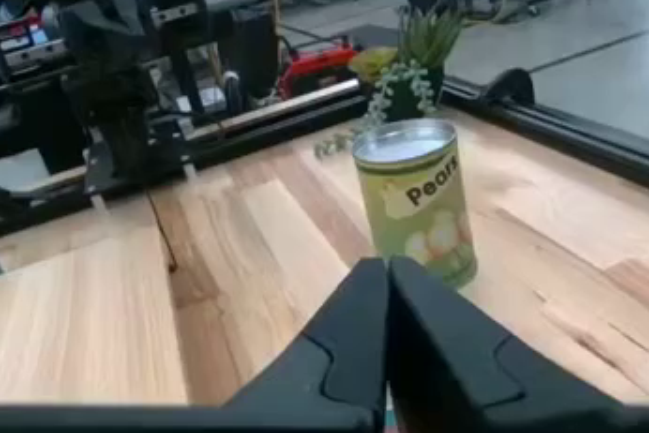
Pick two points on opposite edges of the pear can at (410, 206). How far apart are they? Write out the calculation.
True size ~ 6.3 cm
Edges: (366, 213), (465, 198)
Apparent size = sqrt((465 - 366)**2 + (213 - 198)**2) = 100 px
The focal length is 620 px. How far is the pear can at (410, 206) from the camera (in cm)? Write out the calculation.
Distance = focal length * true size / apparent size = 620 * 6.3 / 100 = 39.1 cm
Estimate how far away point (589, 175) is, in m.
0.503
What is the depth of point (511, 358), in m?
0.069
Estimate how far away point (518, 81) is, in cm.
67.8
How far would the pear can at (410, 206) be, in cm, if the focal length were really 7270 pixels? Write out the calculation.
Distance = focal length * true size / apparent size = 7270 * 6.3 / 100 = 458.0 cm
